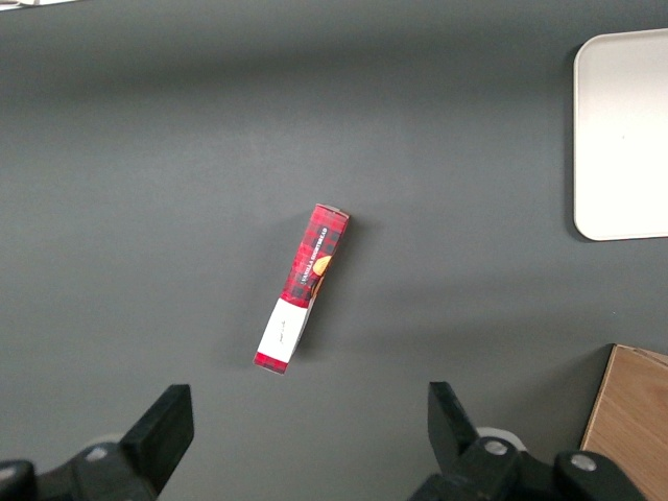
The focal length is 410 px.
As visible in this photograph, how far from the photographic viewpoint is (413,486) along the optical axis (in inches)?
24.92

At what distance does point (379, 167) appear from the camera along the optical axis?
541 mm

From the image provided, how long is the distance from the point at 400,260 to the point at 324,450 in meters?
0.302

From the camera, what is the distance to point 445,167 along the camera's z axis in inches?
21.19

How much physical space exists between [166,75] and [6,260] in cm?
33.4

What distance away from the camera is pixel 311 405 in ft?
1.916

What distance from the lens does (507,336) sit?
22.24 inches

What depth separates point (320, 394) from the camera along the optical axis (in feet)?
1.906

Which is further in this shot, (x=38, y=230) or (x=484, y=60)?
(x=38, y=230)

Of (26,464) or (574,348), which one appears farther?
(574,348)

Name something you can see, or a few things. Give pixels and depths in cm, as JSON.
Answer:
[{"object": "cream tray", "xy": [623, 136], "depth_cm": 52.9}, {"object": "grey table", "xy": [157, 158], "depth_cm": 54.8}, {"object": "red plaid snack box", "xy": [301, 289], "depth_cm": 48.4}]

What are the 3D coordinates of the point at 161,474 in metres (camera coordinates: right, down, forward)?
(-0.051, 0.064, 0.118)

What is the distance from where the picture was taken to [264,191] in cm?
55.0

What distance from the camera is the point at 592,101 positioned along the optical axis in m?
0.524

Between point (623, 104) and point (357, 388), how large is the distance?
0.521 m

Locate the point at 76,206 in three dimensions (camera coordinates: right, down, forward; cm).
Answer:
(-36.1, -6.9, 55.9)

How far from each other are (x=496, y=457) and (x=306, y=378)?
1.667 ft

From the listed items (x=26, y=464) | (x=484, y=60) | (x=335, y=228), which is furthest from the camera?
(x=484, y=60)
